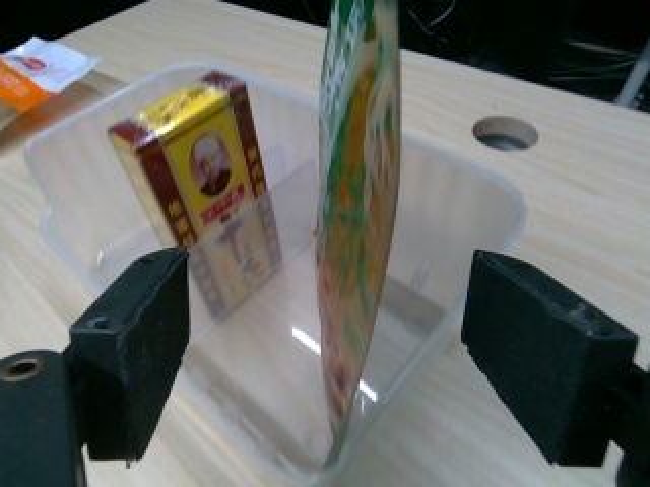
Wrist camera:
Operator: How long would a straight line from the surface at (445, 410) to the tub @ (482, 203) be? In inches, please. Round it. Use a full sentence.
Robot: From the surface at (445, 410) to the tub @ (482, 203) it is 4 inches.
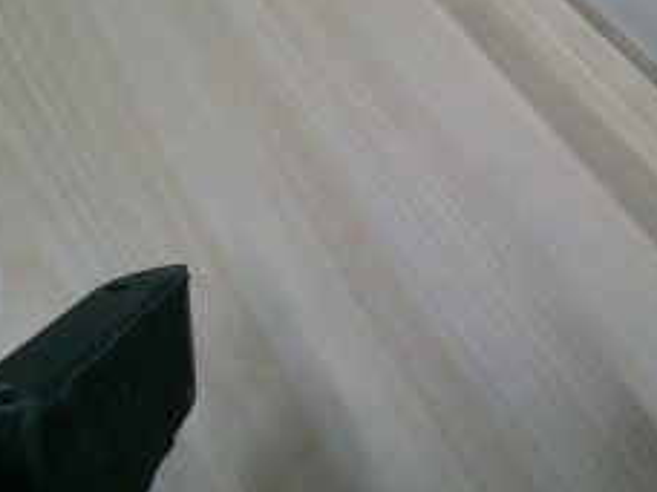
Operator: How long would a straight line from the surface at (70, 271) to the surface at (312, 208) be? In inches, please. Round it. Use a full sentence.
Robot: From the surface at (70, 271) to the surface at (312, 208) it is 2 inches.
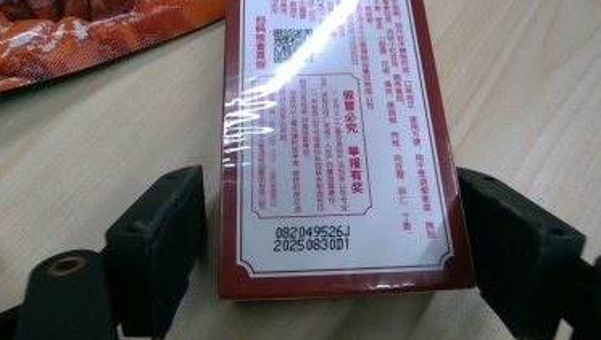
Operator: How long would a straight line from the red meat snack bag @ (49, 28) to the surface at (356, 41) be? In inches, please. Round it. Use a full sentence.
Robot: From the red meat snack bag @ (49, 28) to the surface at (356, 41) it is 4 inches.
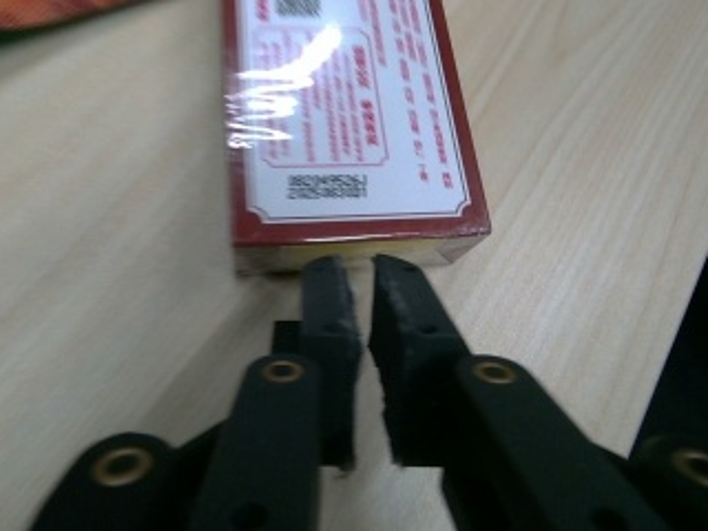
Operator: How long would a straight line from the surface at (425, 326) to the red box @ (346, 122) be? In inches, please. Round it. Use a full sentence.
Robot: From the surface at (425, 326) to the red box @ (346, 122) it is 2 inches.
